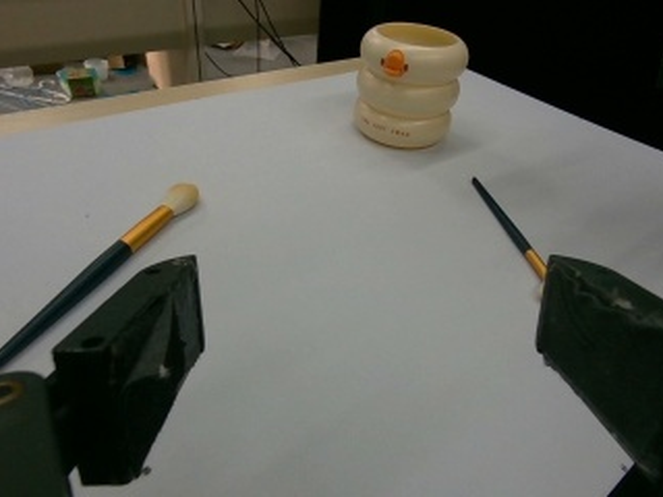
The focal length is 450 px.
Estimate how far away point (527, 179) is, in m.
0.435
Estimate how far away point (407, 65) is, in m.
0.396
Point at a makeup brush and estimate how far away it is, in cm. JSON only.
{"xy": [181, 197], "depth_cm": 33.7}
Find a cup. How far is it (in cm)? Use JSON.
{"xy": [413, 54], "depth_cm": 39.4}
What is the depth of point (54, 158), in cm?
38.7
